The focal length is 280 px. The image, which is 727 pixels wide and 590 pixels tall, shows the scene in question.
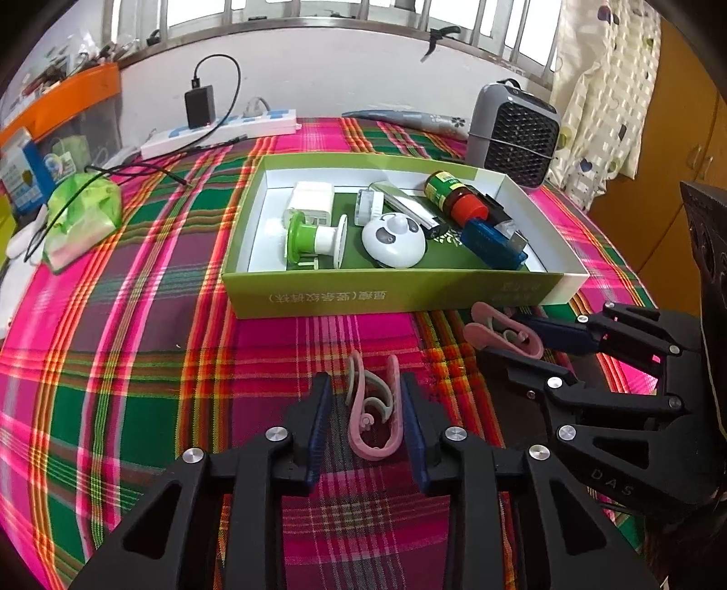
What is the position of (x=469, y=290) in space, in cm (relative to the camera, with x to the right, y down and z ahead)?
(6.0, -1.0, 15.0)

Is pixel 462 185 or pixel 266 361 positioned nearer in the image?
pixel 266 361

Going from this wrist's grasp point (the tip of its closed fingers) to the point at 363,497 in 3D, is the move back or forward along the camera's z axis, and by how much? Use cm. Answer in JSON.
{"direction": "back", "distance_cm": 3.2}

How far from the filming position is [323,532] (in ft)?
0.285

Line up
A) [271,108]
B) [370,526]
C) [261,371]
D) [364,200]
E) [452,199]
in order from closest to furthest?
[370,526]
[261,371]
[364,200]
[452,199]
[271,108]

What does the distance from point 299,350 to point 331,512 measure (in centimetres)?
8.0

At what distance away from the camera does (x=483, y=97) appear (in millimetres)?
219

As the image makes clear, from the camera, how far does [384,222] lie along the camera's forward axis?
0.174m

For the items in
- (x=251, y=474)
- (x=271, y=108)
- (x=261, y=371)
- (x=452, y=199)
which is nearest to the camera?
(x=251, y=474)

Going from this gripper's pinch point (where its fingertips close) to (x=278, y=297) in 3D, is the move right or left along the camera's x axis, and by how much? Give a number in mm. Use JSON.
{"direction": "left", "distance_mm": 41}

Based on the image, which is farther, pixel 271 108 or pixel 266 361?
pixel 271 108

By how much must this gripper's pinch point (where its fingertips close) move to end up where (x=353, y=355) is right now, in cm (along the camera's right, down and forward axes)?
(-0.4, -1.2, 0.6)

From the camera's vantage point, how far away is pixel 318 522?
0.293 ft

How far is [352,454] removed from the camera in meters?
0.110

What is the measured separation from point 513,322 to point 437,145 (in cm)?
34.9

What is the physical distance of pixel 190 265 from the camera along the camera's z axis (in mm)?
166

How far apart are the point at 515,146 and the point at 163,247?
362 millimetres

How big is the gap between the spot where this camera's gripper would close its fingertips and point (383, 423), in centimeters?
2.3

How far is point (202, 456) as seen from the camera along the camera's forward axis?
6.3 centimetres

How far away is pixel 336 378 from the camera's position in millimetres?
131

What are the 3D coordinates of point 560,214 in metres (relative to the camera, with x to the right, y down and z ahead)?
(0.268, -0.127, 0.294)

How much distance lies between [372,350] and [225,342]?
7.8cm

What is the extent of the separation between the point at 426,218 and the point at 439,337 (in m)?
0.100

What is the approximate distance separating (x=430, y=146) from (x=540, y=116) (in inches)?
7.21

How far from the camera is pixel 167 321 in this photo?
0.451ft

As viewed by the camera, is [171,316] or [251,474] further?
[171,316]

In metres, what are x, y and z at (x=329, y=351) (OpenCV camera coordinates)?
(-0.017, 0.022, 0.140)
